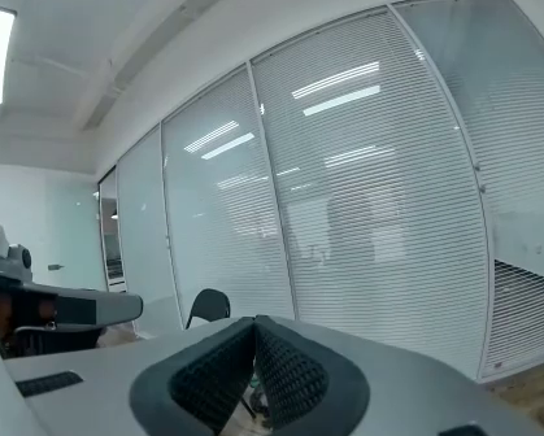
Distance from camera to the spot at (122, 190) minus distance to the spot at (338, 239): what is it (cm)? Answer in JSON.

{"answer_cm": 119}

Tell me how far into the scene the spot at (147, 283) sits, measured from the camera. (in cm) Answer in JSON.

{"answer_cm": 204}

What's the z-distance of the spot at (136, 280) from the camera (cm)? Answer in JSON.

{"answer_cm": 215}

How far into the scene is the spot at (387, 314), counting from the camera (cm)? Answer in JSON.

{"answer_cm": 102}

